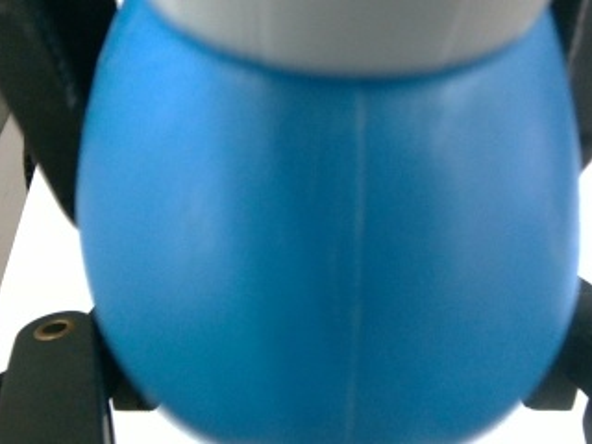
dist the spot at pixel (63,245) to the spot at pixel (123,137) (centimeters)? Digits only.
24.8
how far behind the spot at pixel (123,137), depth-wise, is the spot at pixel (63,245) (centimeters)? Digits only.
20.9
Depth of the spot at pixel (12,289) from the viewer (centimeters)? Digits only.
24.0
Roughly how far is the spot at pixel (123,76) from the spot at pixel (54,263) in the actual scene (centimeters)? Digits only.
24.8
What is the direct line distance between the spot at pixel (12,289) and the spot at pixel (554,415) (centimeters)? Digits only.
30.8
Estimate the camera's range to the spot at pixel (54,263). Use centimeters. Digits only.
24.9
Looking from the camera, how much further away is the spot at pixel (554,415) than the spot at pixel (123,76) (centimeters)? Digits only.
15.5
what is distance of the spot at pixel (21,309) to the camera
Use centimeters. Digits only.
23.2
